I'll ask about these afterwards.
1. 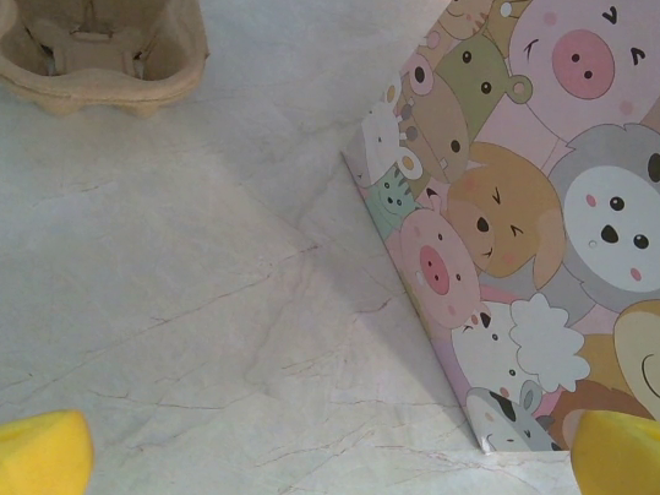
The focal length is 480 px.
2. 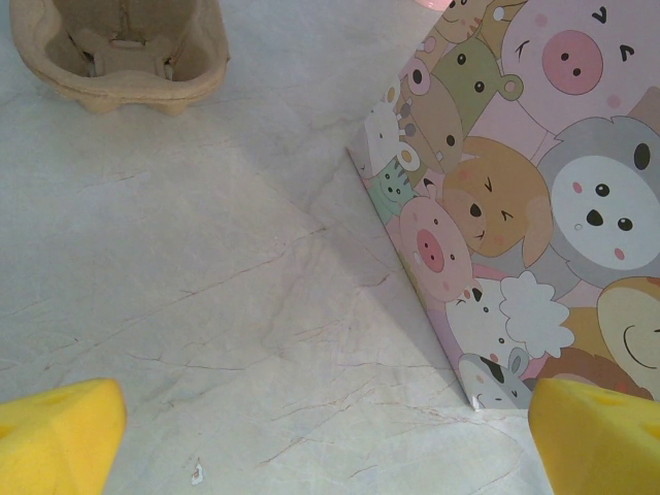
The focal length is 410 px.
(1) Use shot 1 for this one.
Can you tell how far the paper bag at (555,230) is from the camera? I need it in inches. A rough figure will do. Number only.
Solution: 8
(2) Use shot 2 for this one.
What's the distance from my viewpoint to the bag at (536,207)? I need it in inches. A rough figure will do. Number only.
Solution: 7
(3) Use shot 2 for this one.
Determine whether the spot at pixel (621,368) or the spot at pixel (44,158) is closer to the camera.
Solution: spot at pixel (621,368)
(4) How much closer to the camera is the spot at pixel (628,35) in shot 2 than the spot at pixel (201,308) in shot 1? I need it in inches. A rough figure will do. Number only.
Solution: 4
